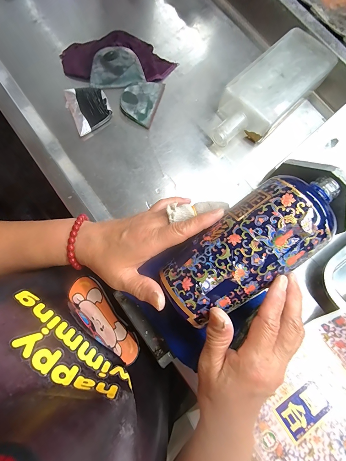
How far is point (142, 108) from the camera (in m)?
0.379
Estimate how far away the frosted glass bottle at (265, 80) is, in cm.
37.6
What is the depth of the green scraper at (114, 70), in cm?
38.3
